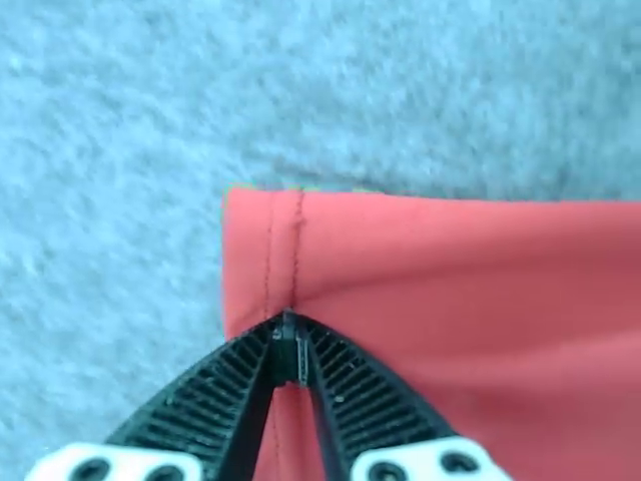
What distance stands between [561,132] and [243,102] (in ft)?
0.25

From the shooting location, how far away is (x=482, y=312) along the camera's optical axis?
0.11 metres

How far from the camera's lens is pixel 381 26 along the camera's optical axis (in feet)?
0.36

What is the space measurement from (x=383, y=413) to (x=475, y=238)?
0.05m

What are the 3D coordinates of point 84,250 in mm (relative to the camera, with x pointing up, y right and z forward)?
(-4, -62, 127)

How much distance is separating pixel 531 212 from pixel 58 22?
12.6 cm

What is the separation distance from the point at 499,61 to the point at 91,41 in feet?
0.33

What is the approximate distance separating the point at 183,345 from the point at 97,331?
26 millimetres

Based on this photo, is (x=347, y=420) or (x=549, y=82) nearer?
(x=347, y=420)

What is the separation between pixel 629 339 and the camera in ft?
0.35

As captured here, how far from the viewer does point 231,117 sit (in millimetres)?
116

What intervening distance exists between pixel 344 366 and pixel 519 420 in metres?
0.05

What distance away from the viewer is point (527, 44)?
105mm

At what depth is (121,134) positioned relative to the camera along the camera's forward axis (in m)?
0.12

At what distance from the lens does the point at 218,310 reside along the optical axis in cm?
12.5

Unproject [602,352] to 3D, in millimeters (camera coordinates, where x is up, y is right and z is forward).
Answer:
(-28, 70, 109)

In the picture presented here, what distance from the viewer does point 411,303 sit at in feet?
0.38

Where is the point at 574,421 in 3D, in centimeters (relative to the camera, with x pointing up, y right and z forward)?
(-4.6, 6.5, 11.3)

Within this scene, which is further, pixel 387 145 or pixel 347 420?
pixel 387 145

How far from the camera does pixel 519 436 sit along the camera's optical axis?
0.379 feet
